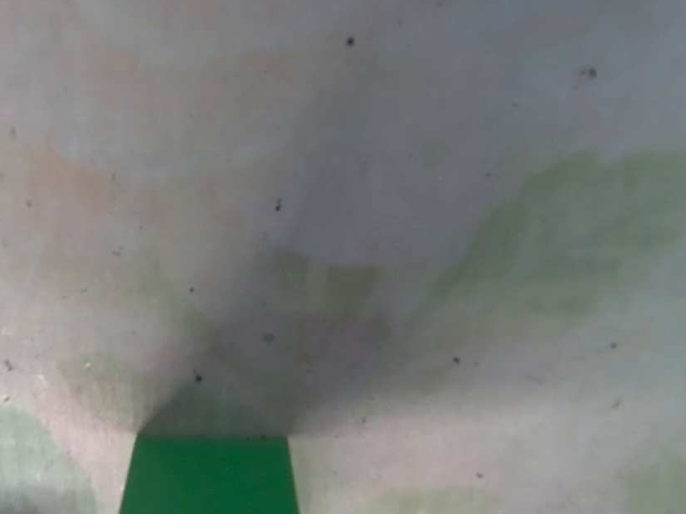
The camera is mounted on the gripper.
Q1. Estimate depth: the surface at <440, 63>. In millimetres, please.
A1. 100 mm

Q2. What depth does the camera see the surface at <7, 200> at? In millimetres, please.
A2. 90 mm

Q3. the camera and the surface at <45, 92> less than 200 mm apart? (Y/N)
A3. Y

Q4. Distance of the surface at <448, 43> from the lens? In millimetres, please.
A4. 99 mm

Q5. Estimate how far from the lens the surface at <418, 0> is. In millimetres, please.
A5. 96 mm

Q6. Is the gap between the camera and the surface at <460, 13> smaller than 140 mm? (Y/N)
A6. Y

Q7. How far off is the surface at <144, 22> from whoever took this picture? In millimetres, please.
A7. 87 mm

